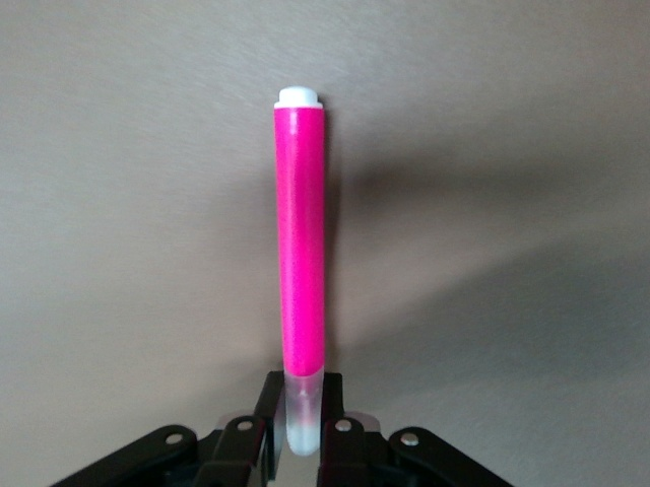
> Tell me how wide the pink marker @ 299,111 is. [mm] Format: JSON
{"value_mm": 15}
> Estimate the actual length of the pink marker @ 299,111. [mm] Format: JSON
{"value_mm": 134}
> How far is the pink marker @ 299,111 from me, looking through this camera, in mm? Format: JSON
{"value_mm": 118}
